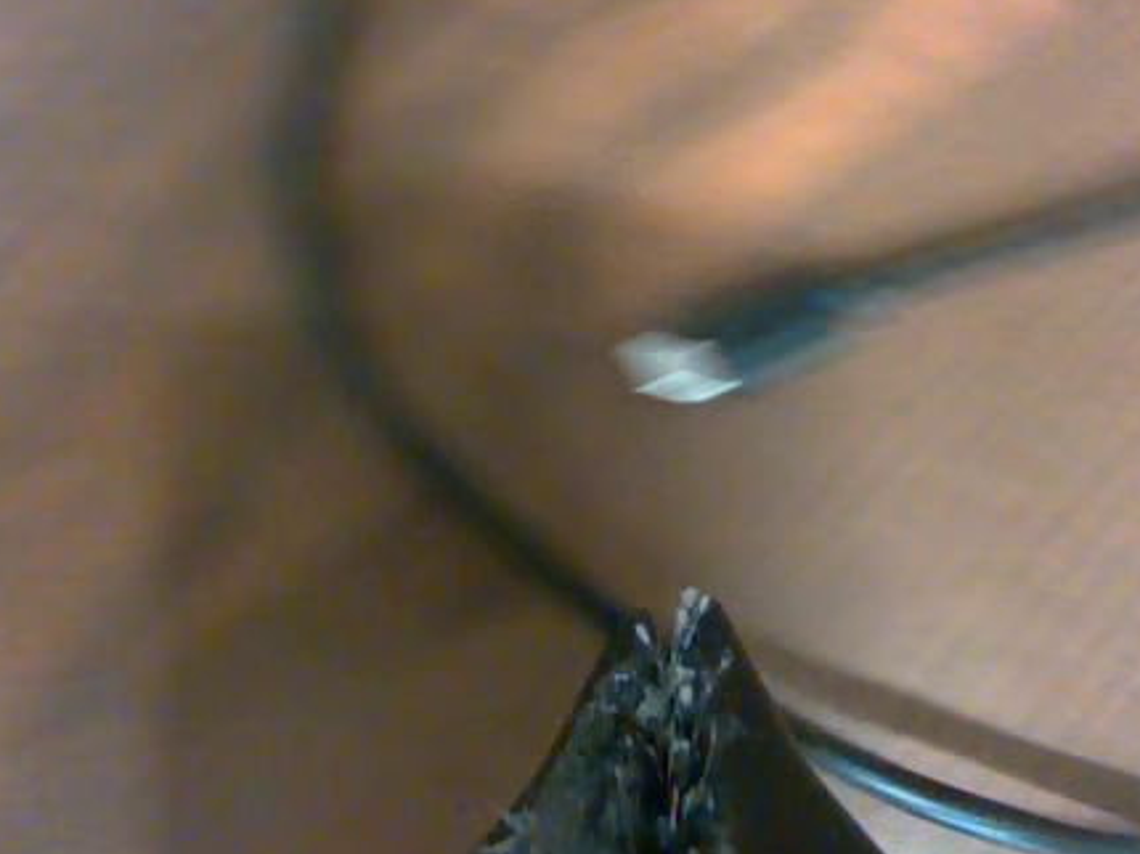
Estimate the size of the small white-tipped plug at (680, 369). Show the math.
Actual size ≈ 1.7 cm
Edge pixels: (617, 359), (737, 378)
Apparent size = sqrt((737 - 617)^2 + (378 - 359)^2) = 121 px
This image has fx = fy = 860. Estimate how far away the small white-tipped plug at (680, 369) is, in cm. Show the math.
Distance = focal length * actual size / apparent size = 860 * 1.7 / 121 = 12.1 cm
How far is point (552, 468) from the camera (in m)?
0.12
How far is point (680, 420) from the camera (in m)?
0.12
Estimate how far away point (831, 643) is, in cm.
11.8
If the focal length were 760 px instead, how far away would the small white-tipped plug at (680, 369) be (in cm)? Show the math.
Distance = focal length * actual size / apparent size = 760 * 1.7 / 121 = 10.7 cm
